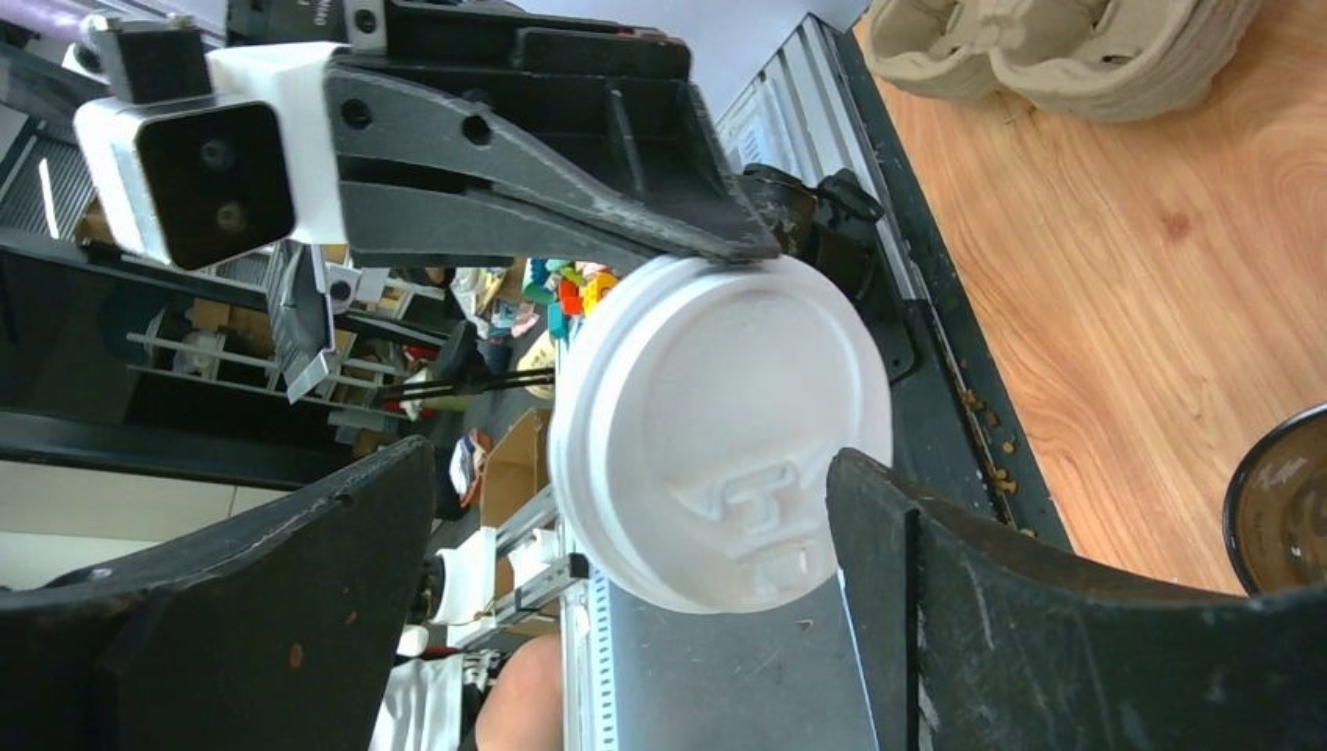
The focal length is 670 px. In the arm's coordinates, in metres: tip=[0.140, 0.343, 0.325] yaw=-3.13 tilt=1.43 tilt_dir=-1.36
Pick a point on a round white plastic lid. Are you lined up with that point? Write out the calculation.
Round white plastic lid: pixel (720, 382)
Where the gripper would land if lowered vertically: (629, 452)
Offset right in the picture ≈ 0.018 m
Offset up in the picture ≈ 0.014 m
Picture right, in the arm's axes = (cos(yaw), sin(yaw)) = (cos(-3.13), sin(-3.13)) = (-1.000, -0.012)
Picture up, in the arm's axes = (-sin(yaw), cos(yaw)) = (0.012, -1.000)
Move = offset right × picture right + offset up × picture up = 0.018 × (-1.000, -0.012) + 0.014 × (0.012, -1.000) = (-0.018, -0.014) m
Goal = tip + move = (0.140, 0.343) + (-0.018, -0.014) = (0.122, 0.329) m
Length of the move = √((-0.018)² + (-0.014)²) = 0.023 m
Lined up (within 0.02 m)? 0.023 ≥ 0.02, so no
